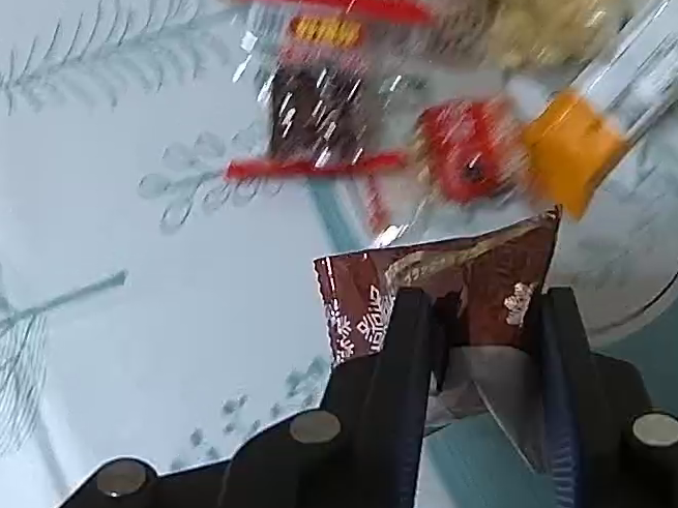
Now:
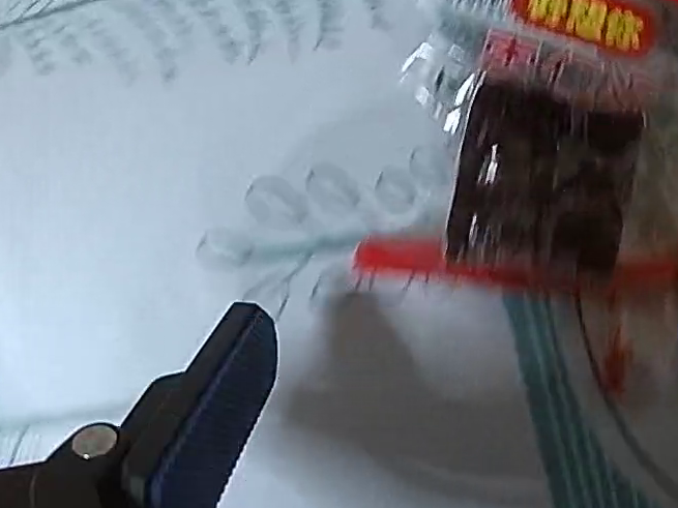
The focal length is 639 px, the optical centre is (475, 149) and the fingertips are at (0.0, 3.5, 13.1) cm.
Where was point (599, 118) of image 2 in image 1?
[338, 79]
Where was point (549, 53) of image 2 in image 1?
[308, 52]
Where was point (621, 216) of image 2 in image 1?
[358, 127]
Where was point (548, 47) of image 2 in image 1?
[308, 49]
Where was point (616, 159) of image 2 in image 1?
[351, 99]
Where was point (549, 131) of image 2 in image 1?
[314, 90]
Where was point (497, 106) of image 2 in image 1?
[284, 81]
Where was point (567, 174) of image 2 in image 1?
[326, 110]
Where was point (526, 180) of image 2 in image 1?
[305, 114]
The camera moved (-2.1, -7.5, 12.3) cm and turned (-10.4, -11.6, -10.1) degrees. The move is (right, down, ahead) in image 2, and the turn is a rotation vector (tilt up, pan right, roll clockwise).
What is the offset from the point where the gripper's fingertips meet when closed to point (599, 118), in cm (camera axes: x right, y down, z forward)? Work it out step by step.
In image 1: (338, 79)
Lens distortion: small
Corrected for the turn = (338, 79) rotated by (10.4, 11.6, 10.1) degrees = (491, -51)
Parallax in y = -51 - 118 = -169 px
Pixels from centre = -51 - 149 = -200 px
Depth = (focal length · move down - pixels from centre · move ahead) / parallax = (639 · (-7.5) - (-200) · 12.3) / (-169) = (-4792.5 - (-2460)) / (-169) = -2332.5 / (-169) = 13.8 cm
Right of the camera = (x - centre x) · depth / focal length = (599 - 475) · 13.8 / 639 = 2.7 cm
Down from the camera = (y - centre y) · depth / focal length = (118 - 149) · 13.8 / 639 = -0.7 cm
Offset = (right, down, depth) - fingertips = (2.7, -0.7, 13.8) - (0.0, 3.5, 13.1) = (2.7, -4.2, 0.7) cm
Would the fingertips close on that exact spot? no
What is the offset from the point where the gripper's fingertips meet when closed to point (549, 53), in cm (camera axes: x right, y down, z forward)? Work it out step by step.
In image 1: (308, 52)
Lens distortion: small
Corrected for the turn = (308, 52) rotated by (10.4, 11.6, 10.1) degrees = (466, -84)
Parallax in y = -84 - 53 = -137 px
Pixels from centre = -84 - 149 = -233 px
Depth = (focal length · move down - pixels from centre · move ahead) / parallax = (639 · (-7.5) - (-233) · 12.3) / (-137) = (-4792.5 - (-2865.9)) / (-137) = -1926.6 / (-137) = 14.1 cm
Right of the camera = (x - centre x) · depth / focal length = (549 - 475) · 14.1 / 639 = 1.6 cm
Down from the camera = (y - centre y) · depth / focal length = (53 - 149) · 14.1 / 639 = -2.1 cm
Offset = (right, down, depth) - fingertips = (1.6, -2.1, 14.1) - (0.0, 3.5, 13.1) = (1.6, -5.6, 1.0) cm
Would the fingertips close on that exact spot? no
